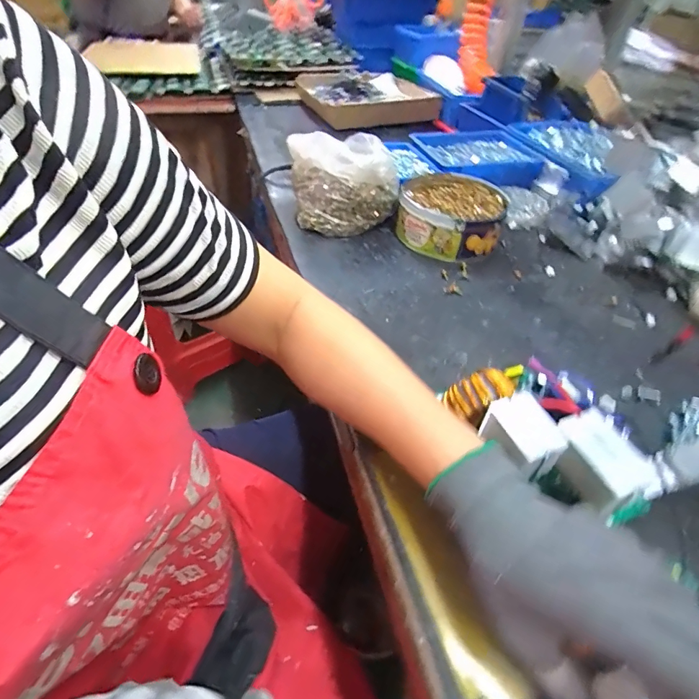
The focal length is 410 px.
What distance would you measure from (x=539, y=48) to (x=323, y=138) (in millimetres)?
886

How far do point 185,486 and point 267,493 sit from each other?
232 millimetres

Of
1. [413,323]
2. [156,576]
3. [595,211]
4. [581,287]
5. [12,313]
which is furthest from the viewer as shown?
[595,211]

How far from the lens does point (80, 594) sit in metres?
0.196

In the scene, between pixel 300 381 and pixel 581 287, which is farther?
pixel 581 287

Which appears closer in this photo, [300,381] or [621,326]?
[300,381]

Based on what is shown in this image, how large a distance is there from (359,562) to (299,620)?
323 millimetres

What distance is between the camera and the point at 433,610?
0.854ft

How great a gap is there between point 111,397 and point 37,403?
0.032 m

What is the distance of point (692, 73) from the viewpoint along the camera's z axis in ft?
4.934

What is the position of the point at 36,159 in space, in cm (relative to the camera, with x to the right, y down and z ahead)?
(-14.7, -8.9, 19.2)

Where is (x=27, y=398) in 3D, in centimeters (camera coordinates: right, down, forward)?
(-14.8, 2.2, 18.8)

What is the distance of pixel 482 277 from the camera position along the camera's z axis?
53.3 centimetres

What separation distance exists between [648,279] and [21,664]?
27.29 inches

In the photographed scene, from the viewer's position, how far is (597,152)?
65.6 cm

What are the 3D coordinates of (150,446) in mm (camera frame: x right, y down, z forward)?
(-115, 56, 236)

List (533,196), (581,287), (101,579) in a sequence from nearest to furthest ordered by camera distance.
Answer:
(101,579), (581,287), (533,196)

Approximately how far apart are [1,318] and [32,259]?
0.031 metres

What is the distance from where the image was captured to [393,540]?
29.4 centimetres

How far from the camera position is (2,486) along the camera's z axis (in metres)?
0.177

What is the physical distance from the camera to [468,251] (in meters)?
0.550

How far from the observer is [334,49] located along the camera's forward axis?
1.165 metres
